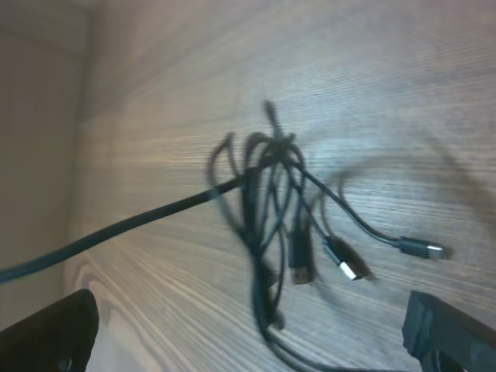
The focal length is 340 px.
my fingertips and the small plug located at [421, 248]: how far apart?
=> 13.2 centimetres
